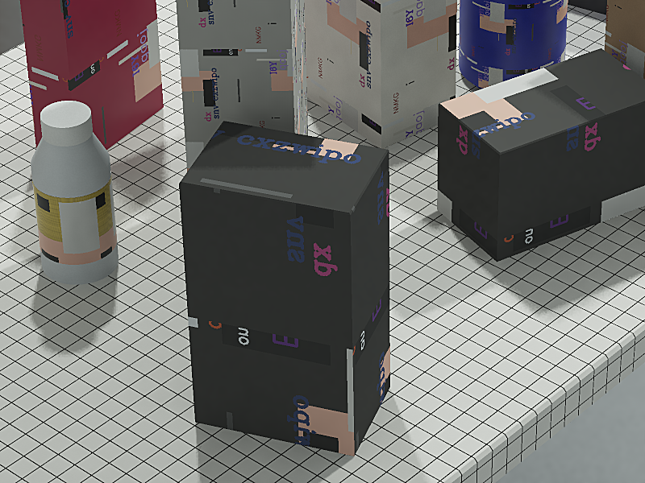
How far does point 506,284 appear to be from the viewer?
1.410 meters

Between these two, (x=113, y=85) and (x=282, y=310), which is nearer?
(x=282, y=310)

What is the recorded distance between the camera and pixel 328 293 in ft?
4.012

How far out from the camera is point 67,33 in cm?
146.0

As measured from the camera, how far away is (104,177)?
1388mm

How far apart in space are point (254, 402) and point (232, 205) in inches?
5.13

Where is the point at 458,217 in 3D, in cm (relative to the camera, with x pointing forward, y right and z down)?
(145.3, 8.5, -1.5)

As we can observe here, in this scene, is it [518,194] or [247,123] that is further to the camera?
[518,194]

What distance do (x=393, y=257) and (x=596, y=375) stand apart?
15.9 centimetres

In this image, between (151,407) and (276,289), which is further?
(151,407)

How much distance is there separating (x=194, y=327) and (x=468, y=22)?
1.283 feet

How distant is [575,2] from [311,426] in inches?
20.41

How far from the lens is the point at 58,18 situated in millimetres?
1455

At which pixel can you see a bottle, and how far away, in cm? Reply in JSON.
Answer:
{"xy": [73, 197], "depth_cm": 138.1}

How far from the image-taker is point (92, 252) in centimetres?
140.7

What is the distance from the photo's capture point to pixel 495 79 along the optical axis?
1572 millimetres

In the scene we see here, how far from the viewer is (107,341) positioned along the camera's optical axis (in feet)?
4.501

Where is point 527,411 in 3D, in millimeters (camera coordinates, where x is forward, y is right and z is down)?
(1312, 115, 96)
